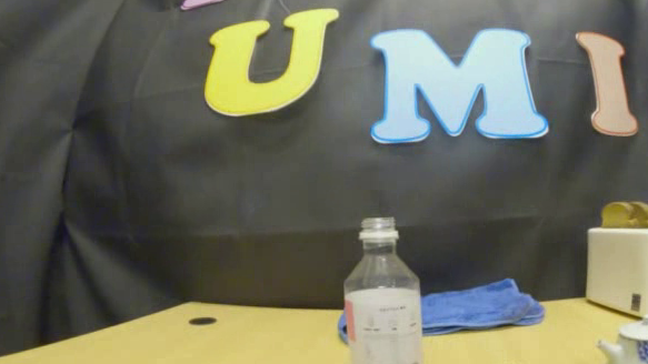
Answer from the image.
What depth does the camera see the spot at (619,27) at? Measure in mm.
627
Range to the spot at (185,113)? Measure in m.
0.829
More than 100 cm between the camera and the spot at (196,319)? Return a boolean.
false
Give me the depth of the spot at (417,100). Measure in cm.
69.7
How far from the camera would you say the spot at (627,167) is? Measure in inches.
22.7
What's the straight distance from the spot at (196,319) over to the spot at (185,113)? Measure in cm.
53.5
